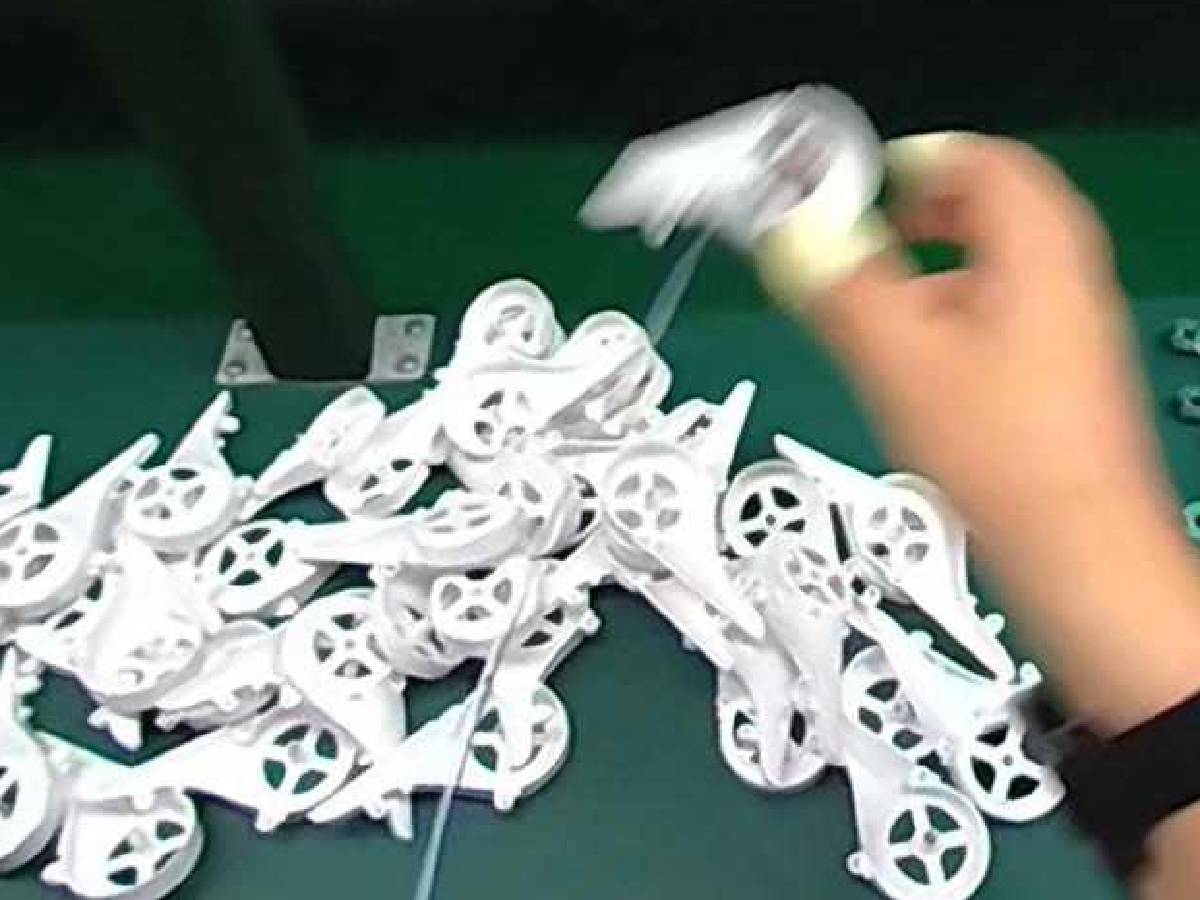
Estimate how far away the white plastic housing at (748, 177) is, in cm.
38.6
